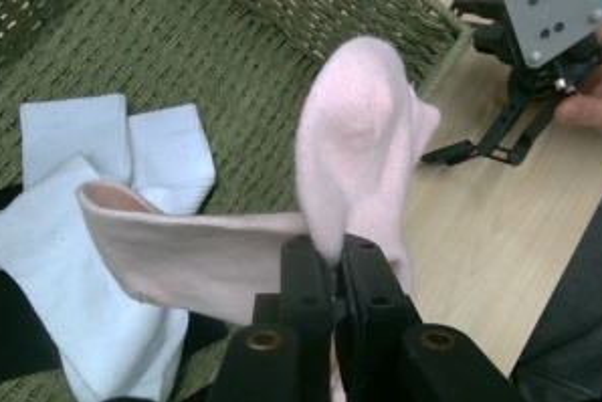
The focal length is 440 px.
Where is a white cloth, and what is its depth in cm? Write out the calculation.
Pixel: (116, 336)
Endpoints: (24, 192), (159, 401)
Size in the image = √((159 - 24)² + (401 - 192)²) = 249 px
Actual size ≈ 15.2 cm
Distance from the camera = focal length × actual size / size in the image = 440 × 15.2 / 249 = 26.9 cm
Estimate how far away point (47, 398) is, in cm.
27.6
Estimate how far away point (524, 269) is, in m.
0.360
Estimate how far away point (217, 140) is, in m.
0.323
